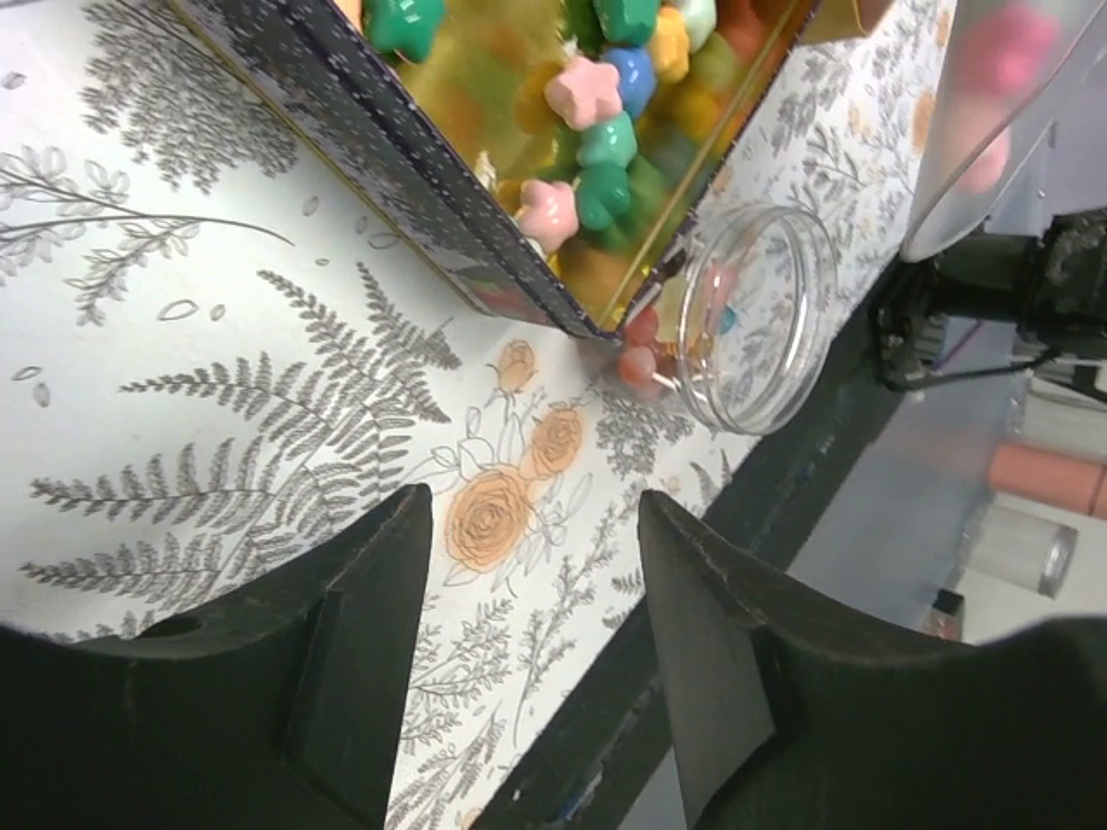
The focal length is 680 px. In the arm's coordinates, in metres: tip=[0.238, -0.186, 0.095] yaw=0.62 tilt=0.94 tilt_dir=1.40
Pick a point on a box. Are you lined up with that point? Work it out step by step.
Box: at (298, 51)
Going straight down, the gripper lands at: (351, 429)
Offset right in the image ~ -0.028 m
Offset up in the image ~ 0.092 m
Image right, in the arm's axes = (cos(yaw), sin(yaw)) = (cos(0.62), sin(0.62)) = (0.814, 0.581)
Image up, in the arm's axes = (-sin(yaw), cos(yaw)) = (-0.581, 0.814)
Move = offset right * image right + offset up * image up = -0.028 * (0.814, 0.581) + 0.092 * (-0.581, 0.814) = (-0.076, 0.059) m
New position = tip + move = (0.238, -0.186) + (-0.076, 0.059) = (0.162, -0.127) m
Distance to move = sqrt((-0.076)**2 + 0.059**2) = 0.096 m
Lined up (within 0.02 m)? 0.096 >= 0.02, so no
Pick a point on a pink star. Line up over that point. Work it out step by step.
Pink star: at (582, 94)
Going straight down, the gripper lands at: (351, 429)
Offset right in the image ~ 0.070 m
Offset up in the image ~ 0.098 m
Image right, in the arm's axes = (cos(yaw), sin(yaw)) = (cos(0.62), sin(0.62)) = (0.814, 0.581)
Image up, in the arm's axes = (-sin(yaw), cos(yaw)) = (-0.581, 0.814)
Move = offset right * image right + offset up * image up = 0.070 * (0.814, 0.581) + 0.098 * (-0.581, 0.814) = (0.000, 0.120) m
New position = tip + move = (0.238, -0.186) + (0.000, 0.120) = (0.238, -0.066) m
Distance to move = sqrt(0.000**2 + 0.120**2) = 0.120 m
Already lined up (within 0.02 m)? 0.120 >= 0.02, so no
